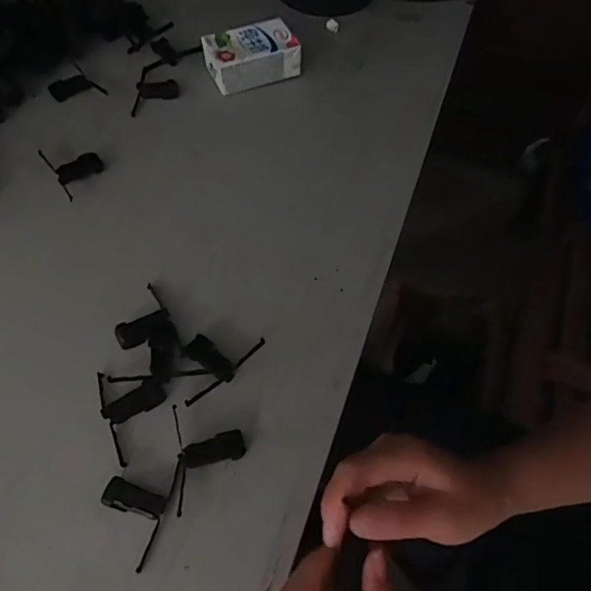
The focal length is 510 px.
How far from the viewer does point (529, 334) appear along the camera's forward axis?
30.69 inches

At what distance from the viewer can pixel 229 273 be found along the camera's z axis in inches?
20.10

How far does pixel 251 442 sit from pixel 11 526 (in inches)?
7.14

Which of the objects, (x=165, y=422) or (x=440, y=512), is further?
(x=165, y=422)

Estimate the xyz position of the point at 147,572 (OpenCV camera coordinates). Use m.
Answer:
(-0.103, 0.194, 0.358)

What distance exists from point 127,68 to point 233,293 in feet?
1.298

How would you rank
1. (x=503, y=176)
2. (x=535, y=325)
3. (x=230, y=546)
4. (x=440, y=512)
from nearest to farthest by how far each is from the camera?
(x=440, y=512)
(x=230, y=546)
(x=535, y=325)
(x=503, y=176)

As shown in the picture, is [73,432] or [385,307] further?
[385,307]

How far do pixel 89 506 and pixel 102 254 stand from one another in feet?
0.807

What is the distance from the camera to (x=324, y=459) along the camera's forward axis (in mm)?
399

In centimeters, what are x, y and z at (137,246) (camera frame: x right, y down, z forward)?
(-16.4, -5.1, 53.9)

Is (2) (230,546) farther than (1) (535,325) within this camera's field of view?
No

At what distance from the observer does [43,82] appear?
636 millimetres

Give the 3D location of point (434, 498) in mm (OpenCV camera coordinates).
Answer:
(78, 115, 286)

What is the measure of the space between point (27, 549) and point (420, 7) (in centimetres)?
83.5

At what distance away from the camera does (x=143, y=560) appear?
0.361 metres

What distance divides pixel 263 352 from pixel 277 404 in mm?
48

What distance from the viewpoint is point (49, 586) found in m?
0.354

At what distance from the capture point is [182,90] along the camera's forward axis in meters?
0.661

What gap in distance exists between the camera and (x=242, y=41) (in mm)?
646

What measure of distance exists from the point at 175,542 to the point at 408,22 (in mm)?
756

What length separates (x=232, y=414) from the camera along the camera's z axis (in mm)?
416

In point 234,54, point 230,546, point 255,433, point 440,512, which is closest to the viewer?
point 440,512
